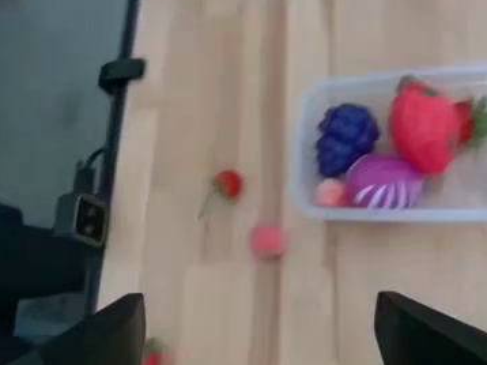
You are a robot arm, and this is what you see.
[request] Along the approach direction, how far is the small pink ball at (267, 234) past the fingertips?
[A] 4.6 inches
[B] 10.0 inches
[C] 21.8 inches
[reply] B
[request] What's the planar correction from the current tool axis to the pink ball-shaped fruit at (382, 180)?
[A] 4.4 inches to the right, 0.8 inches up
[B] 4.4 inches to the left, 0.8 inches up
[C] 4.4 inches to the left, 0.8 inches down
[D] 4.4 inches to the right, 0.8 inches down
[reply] D
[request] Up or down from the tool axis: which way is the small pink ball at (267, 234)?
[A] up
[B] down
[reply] B
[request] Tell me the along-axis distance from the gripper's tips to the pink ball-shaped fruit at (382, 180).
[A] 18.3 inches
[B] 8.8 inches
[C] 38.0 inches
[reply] B
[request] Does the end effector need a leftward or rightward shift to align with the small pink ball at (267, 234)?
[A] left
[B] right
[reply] B
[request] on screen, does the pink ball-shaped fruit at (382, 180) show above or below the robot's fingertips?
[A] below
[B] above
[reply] B
